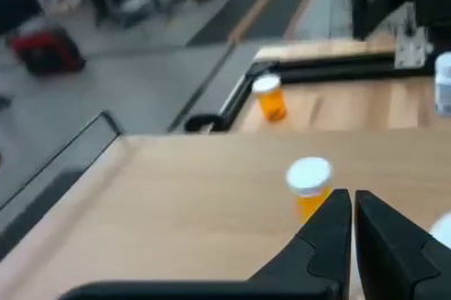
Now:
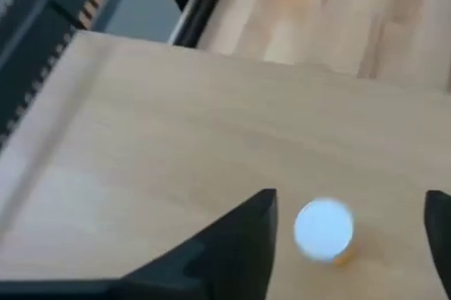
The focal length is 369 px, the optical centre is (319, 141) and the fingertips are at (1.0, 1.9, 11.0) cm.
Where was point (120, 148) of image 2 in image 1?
[145, 204]
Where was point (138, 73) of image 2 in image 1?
[162, 156]
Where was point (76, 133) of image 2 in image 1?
[106, 200]
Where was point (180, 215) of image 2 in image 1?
[207, 239]
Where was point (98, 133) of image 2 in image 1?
[125, 197]
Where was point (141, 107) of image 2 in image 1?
[164, 176]
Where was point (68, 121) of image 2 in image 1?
[100, 194]
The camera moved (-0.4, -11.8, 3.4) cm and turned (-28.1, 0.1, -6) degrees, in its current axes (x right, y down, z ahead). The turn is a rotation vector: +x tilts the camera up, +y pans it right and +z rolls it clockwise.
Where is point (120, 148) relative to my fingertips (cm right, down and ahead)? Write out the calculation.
Same point in image 1: (145, 204)
Lens distortion: small
Without the rotation = (145, 204) rotated by (28.1, -0.1, 6) degrees = (139, -2)
Shift in y = -2 - 148 = -150 px
Pixels from centre = -2 - 141 = -143 px
Depth = (focal length * move down - pixels from centre * move ahead) / shift = (369 * (-11.8) - (-143) * 3.4) / (-150) = (-4354.2 - (-486.2)) / (-150) = -3868 / (-150) = 25.8 cm
Right of the camera = (x - centre x) * depth / focal length = (120 - 319) * 25.8 / 369 = -13.9 cm
Down from the camera = (y - centre y) * depth / focal length = (148 - 141) * 25.8 / 369 = 0.5 cm
Offset = (right, down, depth) - fingertips = (-13.9, 0.5, 25.8) - (1.0, 1.9, 11.0) = (-14.9, -1.4, 14.8) cm
Between the fingers? no
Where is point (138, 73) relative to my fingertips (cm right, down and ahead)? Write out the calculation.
Same point in image 1: (162, 156)
Lens distortion: small
Without the rotation = (162, 156) rotated by (28.1, -0.1, 6) degrees = (152, -57)
Shift in y = -57 - 73 = -130 px
Pixels from centre = -57 - 141 = -198 px
Depth = (focal length * move down - pixels from centre * move ahead) / shift = (369 * (-11.8) - (-198) * 3.4) / (-130) = (-4354.2 - (-673.2)) / (-130) = -3681 / (-130) = 28.3 cm
Right of the camera = (x - centre x) * depth / focal length = (138 - 319) * 28.3 / 369 = -13.9 cm
Down from the camera = (y - centre y) * depth / focal length = (73 - 141) * 28.3 / 369 = -5.2 cm
Offset = (right, down, depth) - fingertips = (-13.9, -5.2, 28.3) - (1.0, 1.9, 11.0) = (-14.9, -7.1, 17.3) cm
Between the fingers? no
